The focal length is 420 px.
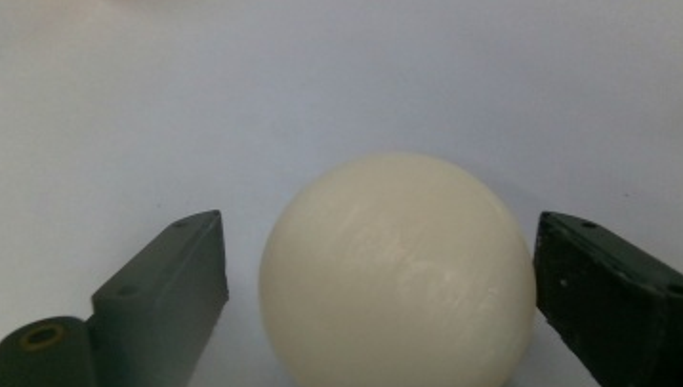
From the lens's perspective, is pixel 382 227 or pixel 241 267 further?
pixel 241 267

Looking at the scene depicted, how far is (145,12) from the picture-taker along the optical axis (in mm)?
180

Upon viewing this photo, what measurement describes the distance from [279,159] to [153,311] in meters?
0.090

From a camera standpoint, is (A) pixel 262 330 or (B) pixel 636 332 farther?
(A) pixel 262 330

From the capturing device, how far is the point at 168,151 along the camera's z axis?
153 millimetres

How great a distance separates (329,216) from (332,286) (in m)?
0.016

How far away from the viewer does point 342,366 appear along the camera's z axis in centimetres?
8.7

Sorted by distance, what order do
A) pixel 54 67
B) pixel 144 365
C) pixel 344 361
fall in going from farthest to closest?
1. pixel 54 67
2. pixel 344 361
3. pixel 144 365

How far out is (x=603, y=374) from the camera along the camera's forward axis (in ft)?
0.235

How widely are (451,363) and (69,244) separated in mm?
133

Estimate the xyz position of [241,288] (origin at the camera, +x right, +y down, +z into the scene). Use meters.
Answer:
(-0.032, 0.030, 0.131)

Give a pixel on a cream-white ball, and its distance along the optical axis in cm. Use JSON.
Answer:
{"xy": [397, 288], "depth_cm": 8.9}

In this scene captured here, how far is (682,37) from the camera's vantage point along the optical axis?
5.80 inches

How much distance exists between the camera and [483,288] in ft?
0.293

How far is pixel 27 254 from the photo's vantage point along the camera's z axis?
14.4 cm

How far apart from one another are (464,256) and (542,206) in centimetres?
5.5

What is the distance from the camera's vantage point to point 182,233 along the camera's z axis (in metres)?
0.083

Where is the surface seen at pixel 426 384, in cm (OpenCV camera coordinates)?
(1.8, 4.0, 8.5)
